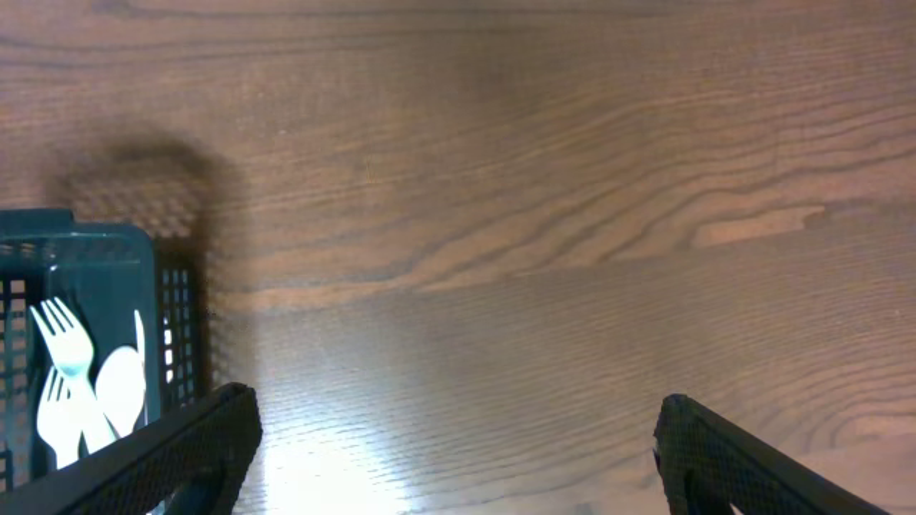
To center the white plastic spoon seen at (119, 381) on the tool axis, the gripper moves 0.232 meters left and 0.140 meters down.
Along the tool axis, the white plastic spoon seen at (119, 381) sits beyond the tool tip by 0.179 meters.
